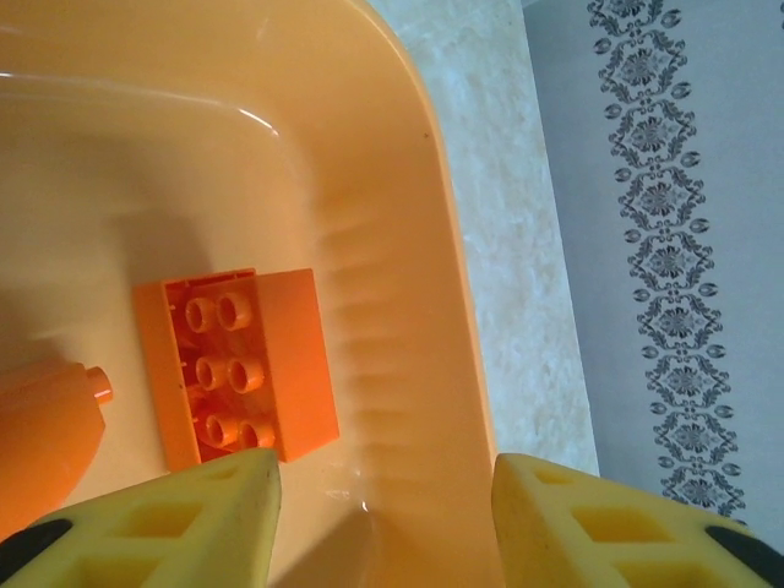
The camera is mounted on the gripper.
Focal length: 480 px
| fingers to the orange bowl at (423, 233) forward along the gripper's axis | 10.3 centimeters |
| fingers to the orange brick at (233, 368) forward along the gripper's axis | 3.8 centimeters |
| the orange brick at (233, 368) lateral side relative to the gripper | Left |
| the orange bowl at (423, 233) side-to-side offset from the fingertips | Right by 1.3 centimeters |
